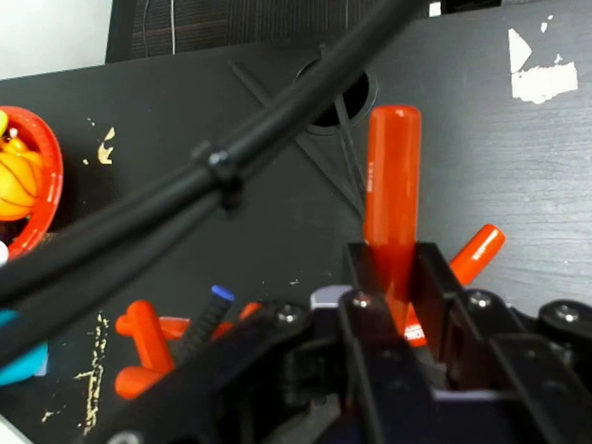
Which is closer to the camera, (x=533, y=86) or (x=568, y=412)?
(x=568, y=412)

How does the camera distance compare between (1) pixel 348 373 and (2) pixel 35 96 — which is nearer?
(1) pixel 348 373

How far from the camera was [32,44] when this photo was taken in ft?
3.83

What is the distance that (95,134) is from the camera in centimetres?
54.4

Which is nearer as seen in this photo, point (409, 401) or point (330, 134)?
point (409, 401)

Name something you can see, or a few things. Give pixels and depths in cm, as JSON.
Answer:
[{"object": "orange tool handle", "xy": [394, 170], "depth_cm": 15.6}]

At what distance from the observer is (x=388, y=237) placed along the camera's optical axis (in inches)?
6.24

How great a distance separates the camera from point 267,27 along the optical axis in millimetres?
1442

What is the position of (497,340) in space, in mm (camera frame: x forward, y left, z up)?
(103, -40, -24)

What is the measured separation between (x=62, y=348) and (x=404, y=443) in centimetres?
48.8

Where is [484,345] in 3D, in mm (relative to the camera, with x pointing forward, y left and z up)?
(104, -38, -25)

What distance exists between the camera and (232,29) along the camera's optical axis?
4.823 feet

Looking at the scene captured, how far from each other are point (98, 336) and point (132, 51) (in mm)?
1258

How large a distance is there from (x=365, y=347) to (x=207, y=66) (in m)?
0.47

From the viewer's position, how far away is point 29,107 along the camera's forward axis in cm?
57.4

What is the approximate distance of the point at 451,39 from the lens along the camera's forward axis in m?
0.46

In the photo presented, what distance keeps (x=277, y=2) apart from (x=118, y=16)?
18.15 inches

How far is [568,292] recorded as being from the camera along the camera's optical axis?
0.39 m
